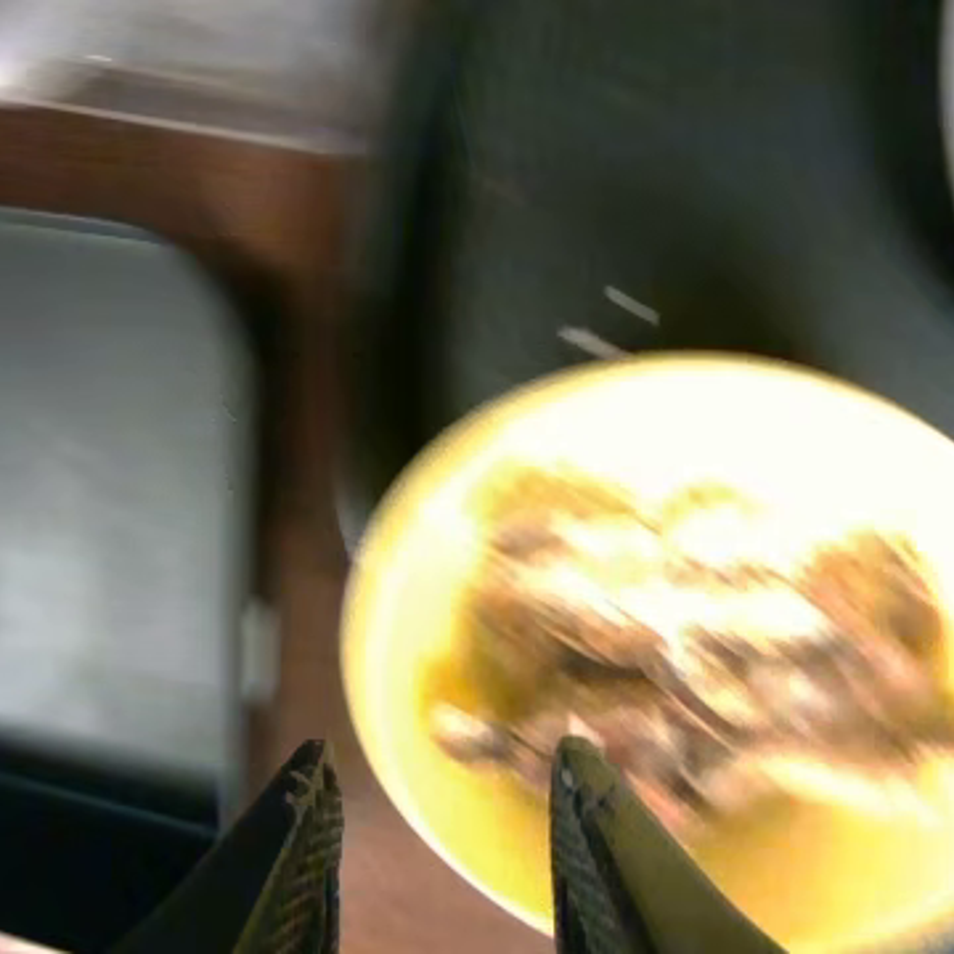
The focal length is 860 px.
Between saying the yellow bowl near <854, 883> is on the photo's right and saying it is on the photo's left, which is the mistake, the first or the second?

the second

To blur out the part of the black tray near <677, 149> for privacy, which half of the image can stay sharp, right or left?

left

